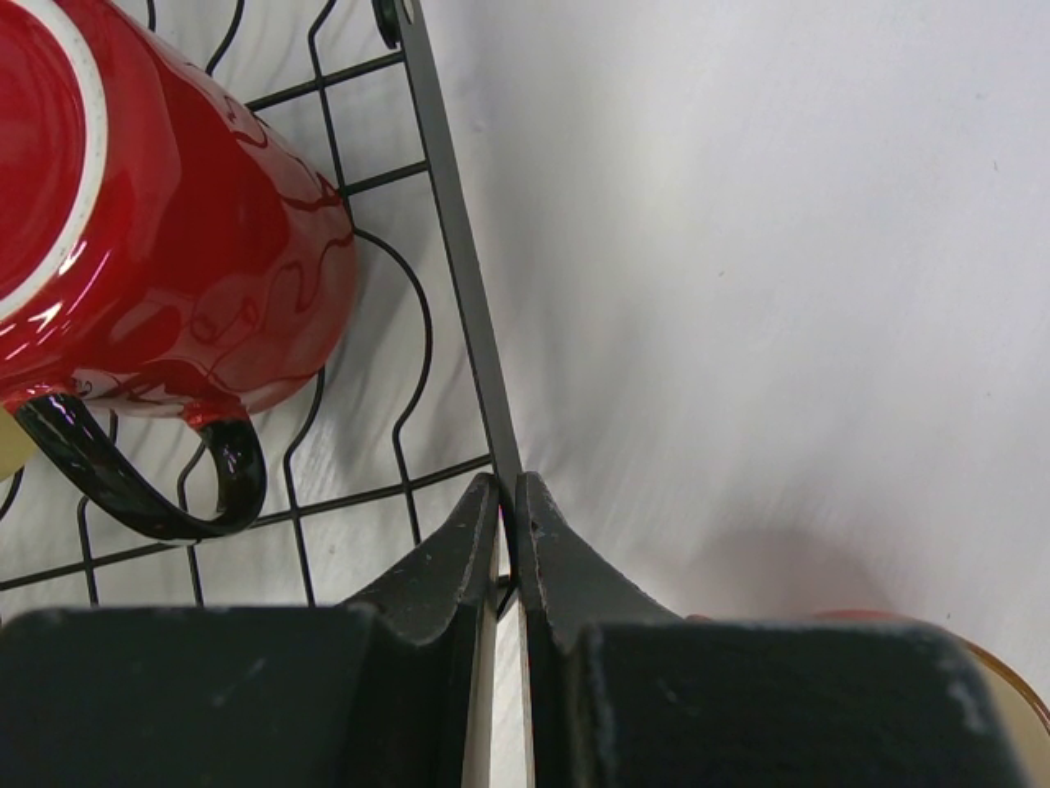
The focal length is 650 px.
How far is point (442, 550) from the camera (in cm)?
9.7
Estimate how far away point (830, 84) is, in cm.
19.5
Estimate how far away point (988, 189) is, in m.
0.19
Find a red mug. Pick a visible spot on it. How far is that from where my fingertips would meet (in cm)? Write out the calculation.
Where the fingertips would meet: at (508, 486), depth: about 14.9 cm
Red mug: at (181, 263), depth: about 11.9 cm
Ahead = object depth - fingertip depth = 11.9 - 14.9 = -3.0 cm
Right of the fingertips: about -6.1 cm
Down from the fingertips: about -4.6 cm
Straight-line distance = sqrt(ahead^2 + right^2 + down^2) = sqrt((-3.0)^2 + (-6.1)^2 + (-4.6)^2) = 8.2 cm
